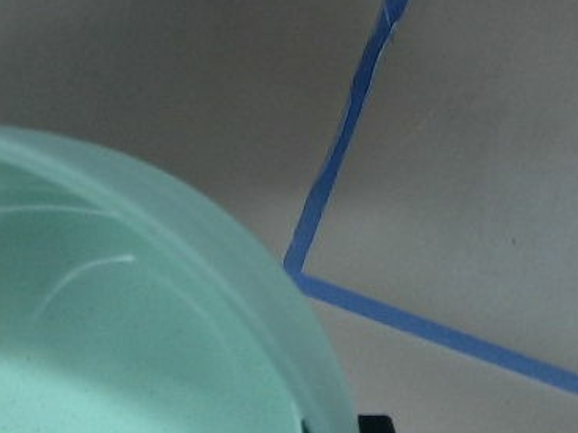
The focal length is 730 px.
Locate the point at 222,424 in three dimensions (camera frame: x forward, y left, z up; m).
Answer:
(0.173, 0.016, -0.049)

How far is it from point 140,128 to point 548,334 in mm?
225

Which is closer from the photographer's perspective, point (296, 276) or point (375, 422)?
point (375, 422)

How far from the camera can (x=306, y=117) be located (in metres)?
0.35

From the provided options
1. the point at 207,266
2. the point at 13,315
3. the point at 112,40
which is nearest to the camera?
the point at 207,266

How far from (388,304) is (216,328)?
0.674 ft

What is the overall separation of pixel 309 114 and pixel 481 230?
0.10 meters

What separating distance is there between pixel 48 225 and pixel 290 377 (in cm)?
7.0

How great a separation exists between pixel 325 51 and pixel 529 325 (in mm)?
169

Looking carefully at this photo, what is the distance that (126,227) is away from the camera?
17.0 centimetres

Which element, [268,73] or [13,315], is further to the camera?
[268,73]

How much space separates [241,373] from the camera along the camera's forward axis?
0.557ft

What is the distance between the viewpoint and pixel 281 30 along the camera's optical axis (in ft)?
1.11

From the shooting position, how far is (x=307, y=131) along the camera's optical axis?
13.66 inches

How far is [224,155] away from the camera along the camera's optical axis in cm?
34.9

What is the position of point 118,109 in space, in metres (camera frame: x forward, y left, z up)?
(0.346, 0.081, 0.051)

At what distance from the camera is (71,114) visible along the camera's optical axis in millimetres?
346

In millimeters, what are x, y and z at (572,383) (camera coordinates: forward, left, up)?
(370, -143, -84)

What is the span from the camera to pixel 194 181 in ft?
1.15

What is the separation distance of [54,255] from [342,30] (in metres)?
0.21

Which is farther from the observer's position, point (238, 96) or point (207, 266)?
point (238, 96)

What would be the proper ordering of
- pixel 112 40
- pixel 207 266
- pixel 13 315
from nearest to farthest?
pixel 207 266 < pixel 13 315 < pixel 112 40

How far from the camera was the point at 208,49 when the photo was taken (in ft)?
1.11
